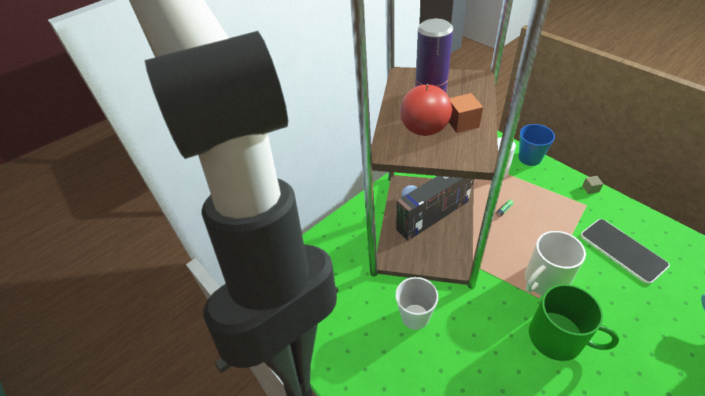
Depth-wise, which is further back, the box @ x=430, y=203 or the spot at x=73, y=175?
the spot at x=73, y=175
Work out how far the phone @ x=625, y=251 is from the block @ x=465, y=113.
19.1 inches
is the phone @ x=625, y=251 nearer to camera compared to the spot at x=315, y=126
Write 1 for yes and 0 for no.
1
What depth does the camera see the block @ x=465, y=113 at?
26.7 inches
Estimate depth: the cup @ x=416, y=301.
32.8 inches
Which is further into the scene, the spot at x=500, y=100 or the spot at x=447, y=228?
the spot at x=500, y=100
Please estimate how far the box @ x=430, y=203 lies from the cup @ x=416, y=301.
7.7 inches
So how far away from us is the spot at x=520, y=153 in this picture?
42.1 inches
